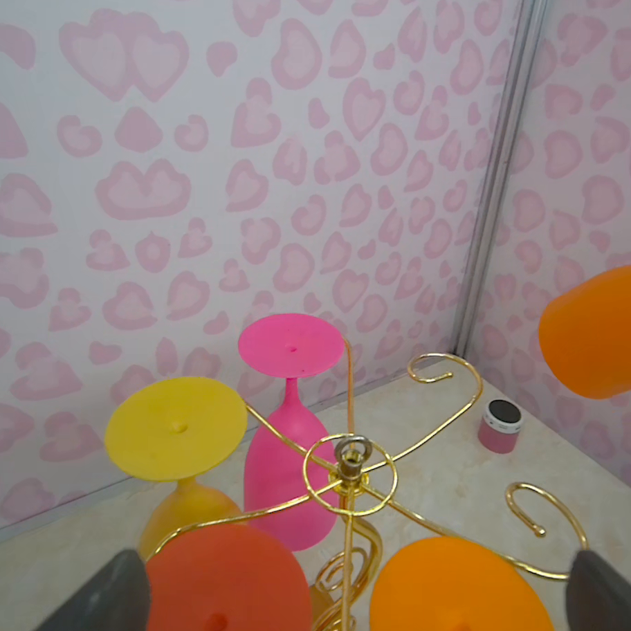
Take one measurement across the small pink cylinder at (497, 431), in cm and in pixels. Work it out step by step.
Real size ~ 8.1 cm
Edges: (491, 451), (508, 401)
Size in pixels = sqrt((508 - 491)**2 + (451 - 401)**2) = 53 px
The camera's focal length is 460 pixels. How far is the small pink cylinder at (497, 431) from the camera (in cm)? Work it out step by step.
Depth = focal length * real size / size in pixels = 460 * 8.1 / 53 = 70.3 cm
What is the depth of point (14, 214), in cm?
47.2
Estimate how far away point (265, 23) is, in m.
0.541
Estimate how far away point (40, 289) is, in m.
0.513
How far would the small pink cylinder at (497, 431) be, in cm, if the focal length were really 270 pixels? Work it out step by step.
Depth = focal length * real size / size in pixels = 270 * 8.1 / 53 = 41.3 cm
